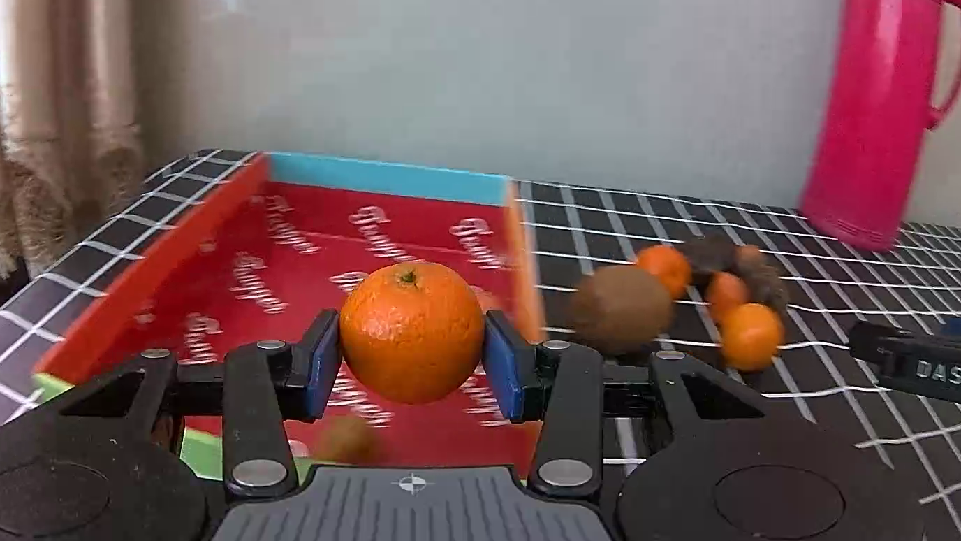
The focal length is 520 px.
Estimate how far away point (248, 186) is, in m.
0.32
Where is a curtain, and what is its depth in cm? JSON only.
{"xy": [51, 8], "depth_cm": 41.1}
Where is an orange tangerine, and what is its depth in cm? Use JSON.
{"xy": [412, 330], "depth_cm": 12.0}
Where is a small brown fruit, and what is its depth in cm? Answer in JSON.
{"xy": [348, 438], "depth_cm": 17.7}
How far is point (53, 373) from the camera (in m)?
0.14
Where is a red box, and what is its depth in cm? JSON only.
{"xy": [302, 253], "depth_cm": 33.2}
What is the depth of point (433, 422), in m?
0.21
